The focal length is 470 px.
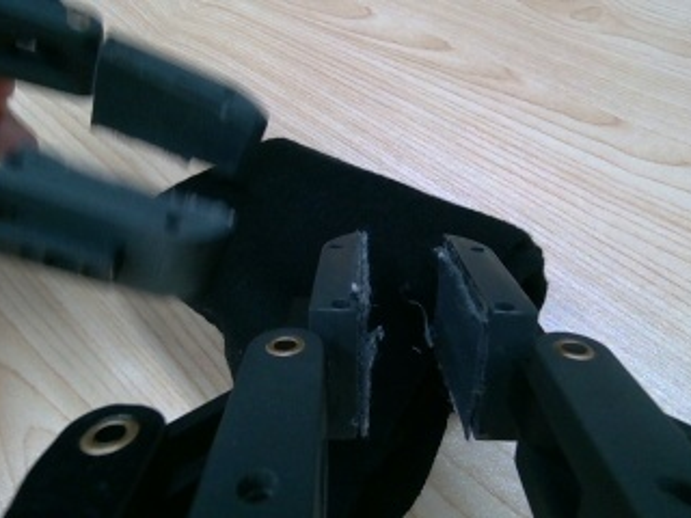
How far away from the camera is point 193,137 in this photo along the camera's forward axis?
0.402ft

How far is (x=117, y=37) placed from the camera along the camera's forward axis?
11.2 centimetres

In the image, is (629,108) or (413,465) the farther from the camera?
(629,108)

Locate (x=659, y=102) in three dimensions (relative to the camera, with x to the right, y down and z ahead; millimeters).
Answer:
(127, -63, 184)

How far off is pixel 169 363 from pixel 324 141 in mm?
106

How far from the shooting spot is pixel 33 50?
117 millimetres

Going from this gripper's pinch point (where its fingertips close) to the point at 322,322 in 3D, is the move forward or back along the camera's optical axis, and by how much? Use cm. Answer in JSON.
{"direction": "back", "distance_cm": 4.1}

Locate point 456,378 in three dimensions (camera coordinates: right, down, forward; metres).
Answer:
(0.020, 0.021, 0.082)

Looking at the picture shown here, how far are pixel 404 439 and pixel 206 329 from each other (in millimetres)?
90

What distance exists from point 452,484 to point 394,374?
0.051m

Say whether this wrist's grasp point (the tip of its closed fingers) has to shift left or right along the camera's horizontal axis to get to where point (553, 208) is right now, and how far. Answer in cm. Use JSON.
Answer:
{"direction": "right", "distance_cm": 6.1}

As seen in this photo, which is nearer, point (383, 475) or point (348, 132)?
point (383, 475)

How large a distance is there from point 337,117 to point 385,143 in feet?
0.088

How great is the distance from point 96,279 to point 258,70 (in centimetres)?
16.7

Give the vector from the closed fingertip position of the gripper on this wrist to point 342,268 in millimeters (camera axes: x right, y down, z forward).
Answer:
(-14, -5, -32)

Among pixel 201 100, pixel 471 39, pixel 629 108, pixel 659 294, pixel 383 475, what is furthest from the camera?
pixel 471 39

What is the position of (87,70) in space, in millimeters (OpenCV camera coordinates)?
(-65, -47, 120)

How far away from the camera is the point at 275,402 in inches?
2.23

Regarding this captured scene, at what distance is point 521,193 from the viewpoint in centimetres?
17.0

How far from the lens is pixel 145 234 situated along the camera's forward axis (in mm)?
87

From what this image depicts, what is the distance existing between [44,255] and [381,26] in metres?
0.201

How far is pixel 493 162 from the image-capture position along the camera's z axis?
0.180 meters

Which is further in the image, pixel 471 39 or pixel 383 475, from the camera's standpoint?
pixel 471 39

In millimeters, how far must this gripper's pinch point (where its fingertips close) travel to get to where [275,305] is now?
30

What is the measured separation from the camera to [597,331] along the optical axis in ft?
0.458

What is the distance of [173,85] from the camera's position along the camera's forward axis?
113 millimetres

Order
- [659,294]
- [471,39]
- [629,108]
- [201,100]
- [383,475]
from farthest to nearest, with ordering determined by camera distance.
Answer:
1. [471,39]
2. [629,108]
3. [659,294]
4. [201,100]
5. [383,475]
